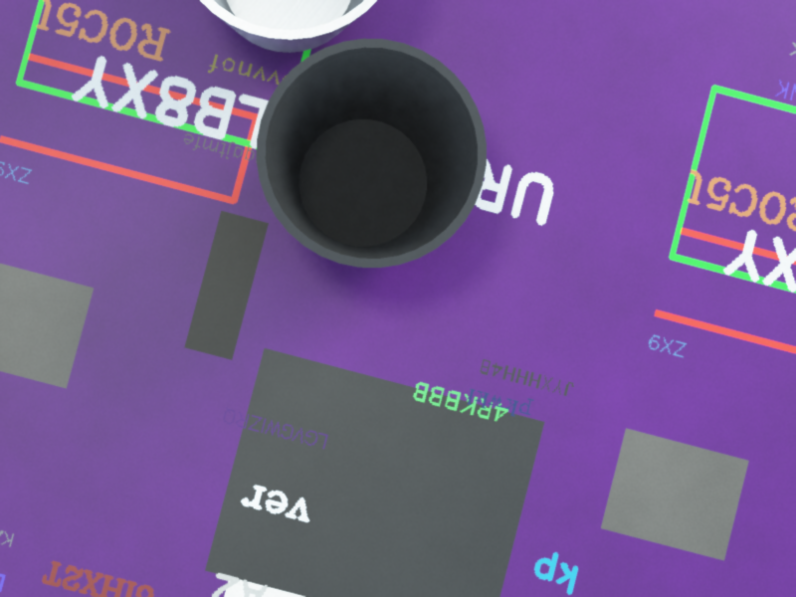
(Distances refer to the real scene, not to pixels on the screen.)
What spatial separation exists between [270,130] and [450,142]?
0.070m

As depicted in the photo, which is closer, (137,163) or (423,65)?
(423,65)

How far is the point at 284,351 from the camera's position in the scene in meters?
0.765

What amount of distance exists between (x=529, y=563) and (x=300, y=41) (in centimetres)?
21.2

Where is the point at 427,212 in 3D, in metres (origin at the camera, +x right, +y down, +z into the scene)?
(0.011, -0.031, 0.750)

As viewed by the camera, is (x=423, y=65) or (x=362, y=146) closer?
(x=423, y=65)

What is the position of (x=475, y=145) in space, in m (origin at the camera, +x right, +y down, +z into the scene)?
(0.026, -0.051, 0.689)

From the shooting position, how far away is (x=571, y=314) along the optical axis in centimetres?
77.2

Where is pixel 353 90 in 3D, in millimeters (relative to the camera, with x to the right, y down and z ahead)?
(-16, -74, 731)

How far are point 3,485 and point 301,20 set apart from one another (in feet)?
0.666

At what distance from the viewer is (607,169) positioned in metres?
0.776

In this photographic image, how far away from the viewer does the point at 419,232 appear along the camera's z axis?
2.394 feet

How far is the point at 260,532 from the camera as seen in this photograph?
2.496 ft

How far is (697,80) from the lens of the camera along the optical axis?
78.0cm

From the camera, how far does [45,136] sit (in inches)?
30.16

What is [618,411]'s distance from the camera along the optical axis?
770mm

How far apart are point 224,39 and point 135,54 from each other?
33 mm

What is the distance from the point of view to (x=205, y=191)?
0.768m

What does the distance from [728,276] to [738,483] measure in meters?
0.077

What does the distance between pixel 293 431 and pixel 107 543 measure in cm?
7.9
